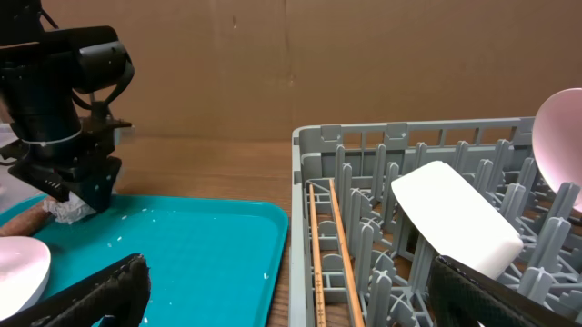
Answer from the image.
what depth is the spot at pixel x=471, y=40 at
roughly 48.0 centimetres
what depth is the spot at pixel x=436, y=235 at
roughly 22.6 centimetres
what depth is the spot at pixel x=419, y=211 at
roughly 24.5 centimetres
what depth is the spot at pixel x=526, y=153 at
roughly 40.8 centimetres
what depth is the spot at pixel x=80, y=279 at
roughly 31.8 centimetres
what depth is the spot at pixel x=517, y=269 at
roughly 29.1 centimetres
